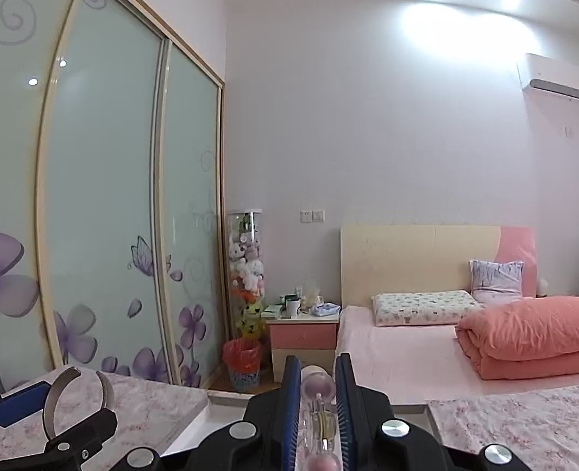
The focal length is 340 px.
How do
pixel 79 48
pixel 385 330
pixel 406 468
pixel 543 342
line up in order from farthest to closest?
pixel 385 330, pixel 79 48, pixel 543 342, pixel 406 468

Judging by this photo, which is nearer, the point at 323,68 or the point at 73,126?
the point at 73,126

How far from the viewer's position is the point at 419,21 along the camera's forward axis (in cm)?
222.7

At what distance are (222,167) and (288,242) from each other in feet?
2.582

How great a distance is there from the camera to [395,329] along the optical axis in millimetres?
1704

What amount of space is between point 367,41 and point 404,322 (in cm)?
213.6

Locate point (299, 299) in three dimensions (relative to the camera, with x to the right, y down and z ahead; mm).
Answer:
(66, 430, 2223)

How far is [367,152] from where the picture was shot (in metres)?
2.327

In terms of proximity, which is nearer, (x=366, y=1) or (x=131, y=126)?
(x=131, y=126)

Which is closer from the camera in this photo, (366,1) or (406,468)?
(406,468)

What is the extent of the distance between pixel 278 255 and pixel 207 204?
2.084 feet

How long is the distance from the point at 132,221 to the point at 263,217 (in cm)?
112.8

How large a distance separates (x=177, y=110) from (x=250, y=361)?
5.336 feet

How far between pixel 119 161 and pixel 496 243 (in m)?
2.372

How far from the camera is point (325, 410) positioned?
108 millimetres

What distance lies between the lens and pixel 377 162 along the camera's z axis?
91.03 inches

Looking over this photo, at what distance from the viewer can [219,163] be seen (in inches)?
98.23

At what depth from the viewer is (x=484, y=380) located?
1.015 m

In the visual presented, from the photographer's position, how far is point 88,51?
1.086m

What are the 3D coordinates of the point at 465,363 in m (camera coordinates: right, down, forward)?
(0.737, 0.521, 1.195)

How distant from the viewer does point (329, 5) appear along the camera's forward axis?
7.782ft

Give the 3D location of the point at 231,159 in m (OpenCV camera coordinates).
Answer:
(-0.452, -0.590, 2.528)

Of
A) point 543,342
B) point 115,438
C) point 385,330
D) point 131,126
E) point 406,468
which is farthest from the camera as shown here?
point 385,330
